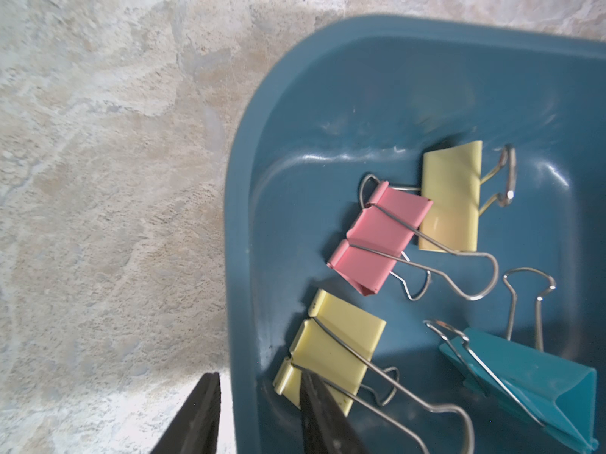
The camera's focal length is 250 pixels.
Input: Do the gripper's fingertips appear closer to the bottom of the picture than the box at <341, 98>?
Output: yep
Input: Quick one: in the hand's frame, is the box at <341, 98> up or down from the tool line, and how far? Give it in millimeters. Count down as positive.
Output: -86
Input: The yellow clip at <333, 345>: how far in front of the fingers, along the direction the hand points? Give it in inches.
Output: 0.8
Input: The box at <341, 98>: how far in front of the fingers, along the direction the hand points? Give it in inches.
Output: 1.8
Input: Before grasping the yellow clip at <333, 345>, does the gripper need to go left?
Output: nope
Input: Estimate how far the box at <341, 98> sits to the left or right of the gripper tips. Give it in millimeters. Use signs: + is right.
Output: 29
